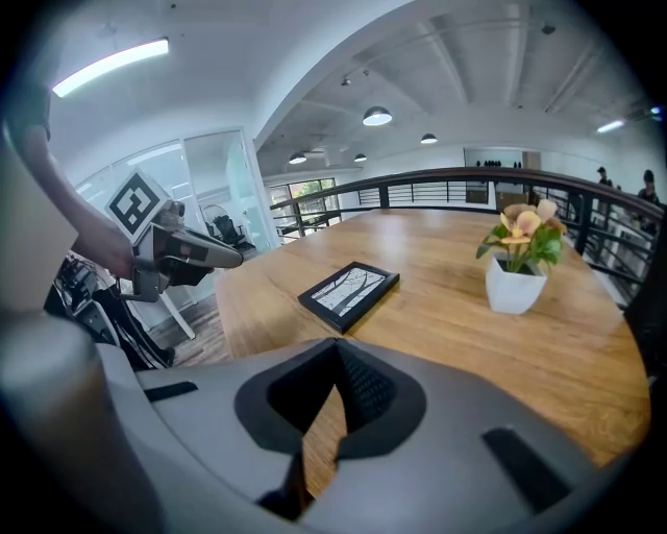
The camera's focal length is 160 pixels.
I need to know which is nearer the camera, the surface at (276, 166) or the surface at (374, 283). The surface at (374, 283).
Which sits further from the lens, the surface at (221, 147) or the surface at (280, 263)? The surface at (221, 147).
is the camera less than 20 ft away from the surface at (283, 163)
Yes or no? Yes.
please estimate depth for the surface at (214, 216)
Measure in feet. About 11.0 ft.
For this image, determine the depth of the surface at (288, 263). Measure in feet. About 1.5 ft.
